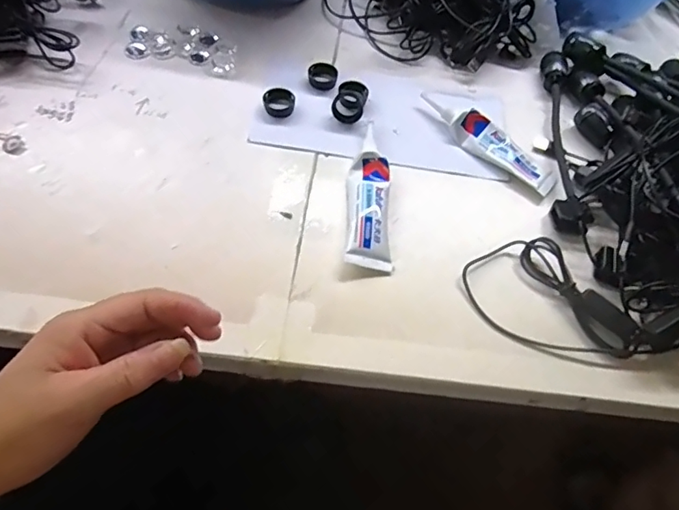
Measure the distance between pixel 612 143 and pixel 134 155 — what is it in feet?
1.43

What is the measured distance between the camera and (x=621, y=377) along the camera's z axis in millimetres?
358

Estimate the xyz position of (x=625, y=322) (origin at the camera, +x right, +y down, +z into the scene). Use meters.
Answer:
(0.220, 0.052, 0.373)

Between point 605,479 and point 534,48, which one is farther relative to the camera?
point 605,479

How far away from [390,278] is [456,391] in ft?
0.31

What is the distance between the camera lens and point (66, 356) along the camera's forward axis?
254mm

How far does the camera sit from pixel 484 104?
19.48 inches

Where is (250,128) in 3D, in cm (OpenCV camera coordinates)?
(-7.8, -11.3, 45.2)

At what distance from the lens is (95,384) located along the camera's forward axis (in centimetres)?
25.2

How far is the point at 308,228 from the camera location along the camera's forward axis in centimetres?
40.1

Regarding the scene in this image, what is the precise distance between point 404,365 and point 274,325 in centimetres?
9.6

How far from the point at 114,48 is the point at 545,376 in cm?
48.1

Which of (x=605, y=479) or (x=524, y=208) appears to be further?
(x=605, y=479)

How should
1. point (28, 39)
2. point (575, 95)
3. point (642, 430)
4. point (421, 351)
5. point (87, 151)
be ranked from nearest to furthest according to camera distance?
1. point (421, 351)
2. point (87, 151)
3. point (28, 39)
4. point (575, 95)
5. point (642, 430)

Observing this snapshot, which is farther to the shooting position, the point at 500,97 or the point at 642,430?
the point at 642,430

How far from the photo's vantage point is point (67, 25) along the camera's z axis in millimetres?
505

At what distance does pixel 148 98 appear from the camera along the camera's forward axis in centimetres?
46.3

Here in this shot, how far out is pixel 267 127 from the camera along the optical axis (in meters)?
0.46

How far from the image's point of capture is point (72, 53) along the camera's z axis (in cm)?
46.8

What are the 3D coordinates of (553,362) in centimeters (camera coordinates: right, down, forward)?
(15.5, 7.8, 35.8)

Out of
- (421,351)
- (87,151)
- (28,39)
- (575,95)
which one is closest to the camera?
(421,351)

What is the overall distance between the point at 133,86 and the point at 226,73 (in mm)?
84
